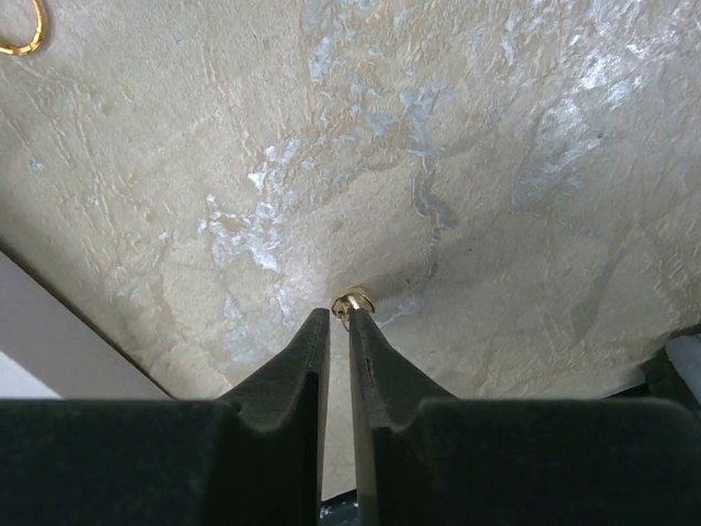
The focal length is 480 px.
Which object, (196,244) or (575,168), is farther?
(196,244)

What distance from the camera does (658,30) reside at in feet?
0.367

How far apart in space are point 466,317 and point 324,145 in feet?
0.237

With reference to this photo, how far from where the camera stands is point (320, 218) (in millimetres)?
145

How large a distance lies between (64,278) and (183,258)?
1.88 inches

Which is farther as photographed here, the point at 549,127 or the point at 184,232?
the point at 184,232

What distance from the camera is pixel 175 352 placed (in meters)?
0.178

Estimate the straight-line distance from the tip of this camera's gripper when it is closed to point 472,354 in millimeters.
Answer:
50

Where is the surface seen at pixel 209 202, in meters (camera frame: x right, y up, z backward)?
(-0.043, 0.019, -0.146)

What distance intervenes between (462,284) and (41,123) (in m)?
0.136

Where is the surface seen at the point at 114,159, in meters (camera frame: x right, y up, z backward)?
(-0.071, 0.031, -0.142)

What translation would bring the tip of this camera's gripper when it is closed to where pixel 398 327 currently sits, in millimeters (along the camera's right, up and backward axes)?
(20, -4, -12)

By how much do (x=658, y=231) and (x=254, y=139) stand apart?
118 millimetres

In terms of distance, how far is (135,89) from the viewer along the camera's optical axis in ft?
0.429

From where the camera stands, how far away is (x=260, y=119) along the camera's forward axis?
0.432 ft

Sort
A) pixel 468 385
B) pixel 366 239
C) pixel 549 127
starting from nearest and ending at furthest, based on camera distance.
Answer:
pixel 549 127 → pixel 366 239 → pixel 468 385

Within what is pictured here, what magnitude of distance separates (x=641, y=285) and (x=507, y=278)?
0.131 feet

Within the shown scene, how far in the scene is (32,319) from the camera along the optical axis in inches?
6.10

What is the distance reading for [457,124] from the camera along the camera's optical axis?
12.7cm

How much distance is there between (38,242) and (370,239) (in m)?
0.113

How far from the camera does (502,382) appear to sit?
170 millimetres

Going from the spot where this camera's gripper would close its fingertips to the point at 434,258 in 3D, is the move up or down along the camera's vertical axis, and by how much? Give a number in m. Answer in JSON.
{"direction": "up", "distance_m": 0.019}

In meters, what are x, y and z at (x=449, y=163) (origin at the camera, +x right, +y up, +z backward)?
(0.027, 0.027, -0.132)

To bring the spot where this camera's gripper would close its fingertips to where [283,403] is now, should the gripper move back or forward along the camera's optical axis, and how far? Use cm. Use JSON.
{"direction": "back", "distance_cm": 7.3}

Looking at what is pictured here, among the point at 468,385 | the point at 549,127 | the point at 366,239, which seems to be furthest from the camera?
the point at 468,385

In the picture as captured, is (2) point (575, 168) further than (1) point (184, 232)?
No

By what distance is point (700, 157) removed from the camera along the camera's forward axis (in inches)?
4.91
